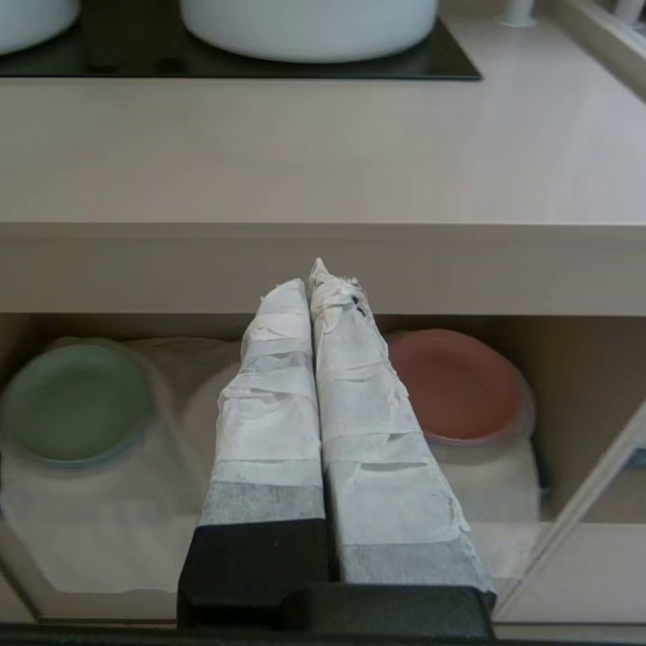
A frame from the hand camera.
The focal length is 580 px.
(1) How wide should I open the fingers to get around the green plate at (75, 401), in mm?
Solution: About 193 mm
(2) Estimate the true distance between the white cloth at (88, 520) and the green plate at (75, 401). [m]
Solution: About 0.165 m
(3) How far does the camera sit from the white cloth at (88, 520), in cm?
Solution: About 76.5 cm
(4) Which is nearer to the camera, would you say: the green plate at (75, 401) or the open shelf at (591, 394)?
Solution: The open shelf
